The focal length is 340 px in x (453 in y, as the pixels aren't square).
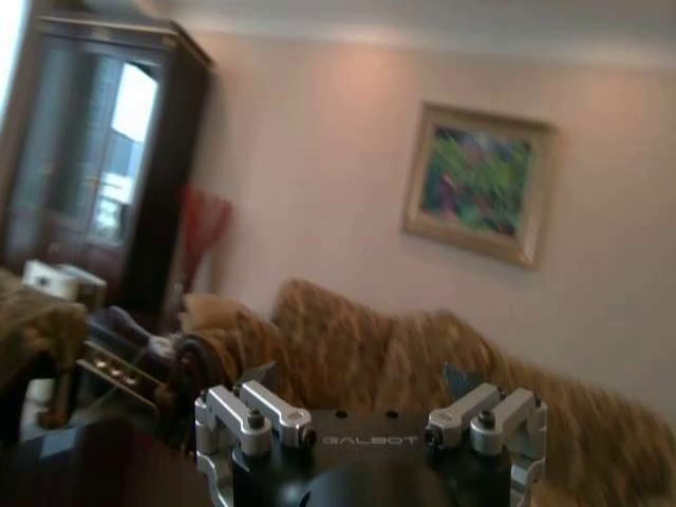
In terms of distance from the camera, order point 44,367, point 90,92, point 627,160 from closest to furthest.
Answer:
point 44,367 < point 627,160 < point 90,92

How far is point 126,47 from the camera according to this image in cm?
270.0

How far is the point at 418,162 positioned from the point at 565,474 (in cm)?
149.4

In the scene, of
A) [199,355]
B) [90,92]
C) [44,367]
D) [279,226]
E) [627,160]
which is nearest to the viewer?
[44,367]

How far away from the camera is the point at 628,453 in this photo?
4.909 feet

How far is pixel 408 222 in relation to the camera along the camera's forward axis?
7.393 feet

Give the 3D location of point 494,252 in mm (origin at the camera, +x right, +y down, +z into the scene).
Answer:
(932, -33, 2077)

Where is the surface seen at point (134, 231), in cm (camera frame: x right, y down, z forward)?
(-149.1, -15.4, 247.0)

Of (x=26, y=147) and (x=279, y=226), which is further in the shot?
(x=26, y=147)

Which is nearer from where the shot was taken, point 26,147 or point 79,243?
point 79,243

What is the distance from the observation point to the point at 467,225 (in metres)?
2.140

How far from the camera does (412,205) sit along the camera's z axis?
7.388ft

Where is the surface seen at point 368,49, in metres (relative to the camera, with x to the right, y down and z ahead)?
(0.197, -1.153, 2.494)

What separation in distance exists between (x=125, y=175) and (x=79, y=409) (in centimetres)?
128.6

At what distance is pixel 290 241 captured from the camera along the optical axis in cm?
251.8

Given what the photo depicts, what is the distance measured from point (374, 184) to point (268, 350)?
114.7cm

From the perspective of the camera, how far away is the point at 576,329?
1899mm

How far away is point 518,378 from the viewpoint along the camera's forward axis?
1680 millimetres

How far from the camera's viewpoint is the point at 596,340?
1861 mm

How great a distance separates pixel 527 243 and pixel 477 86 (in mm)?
824

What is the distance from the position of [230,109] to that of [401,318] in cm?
193.3

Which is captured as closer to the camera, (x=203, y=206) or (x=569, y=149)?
(x=569, y=149)

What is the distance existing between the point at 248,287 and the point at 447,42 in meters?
1.905
